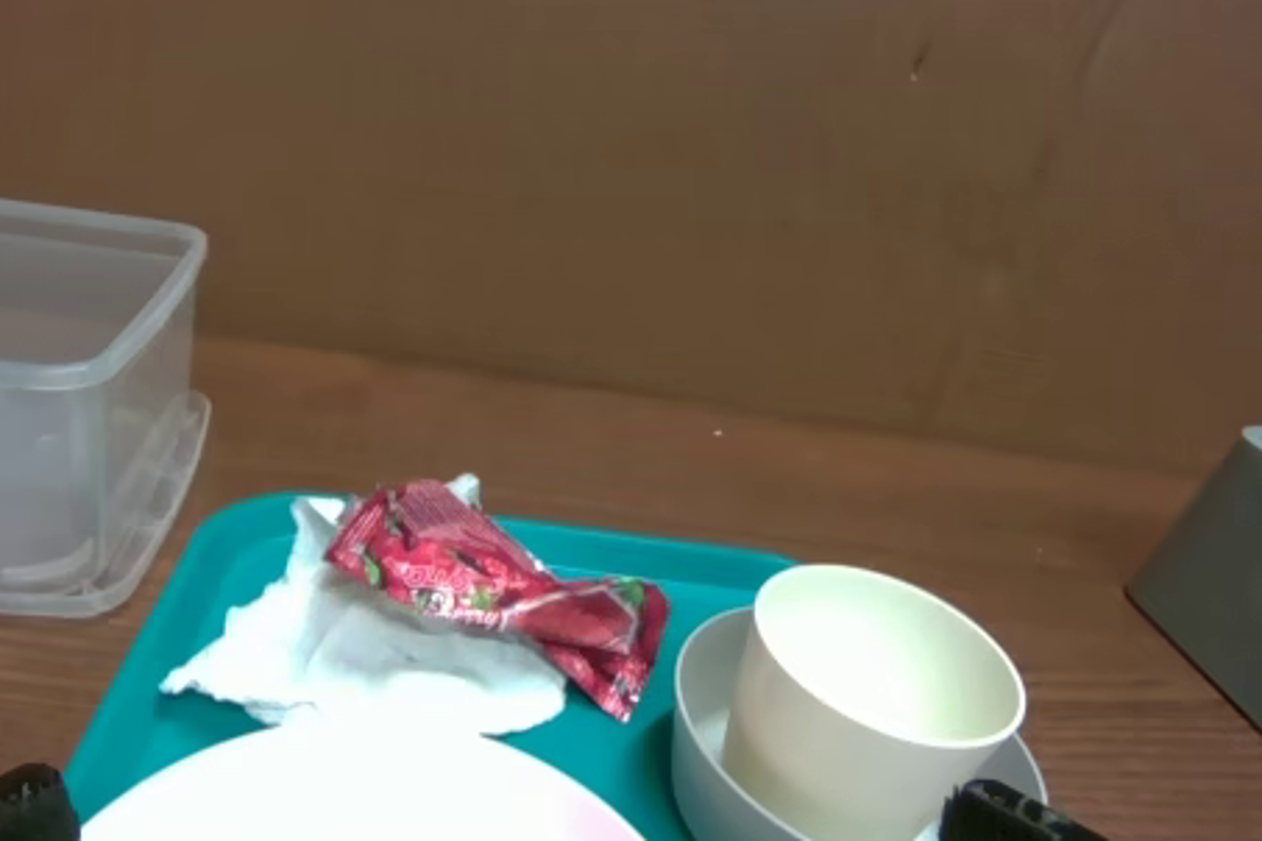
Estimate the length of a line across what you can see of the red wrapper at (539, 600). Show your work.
True size ≈ 13.5 cm
Edges: (356, 504), (652, 660)
Apparent size = √((652 - 356)² + (660 - 504)²) = 335 px
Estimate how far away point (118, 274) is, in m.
0.427
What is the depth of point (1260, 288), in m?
0.583
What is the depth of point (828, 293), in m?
0.586
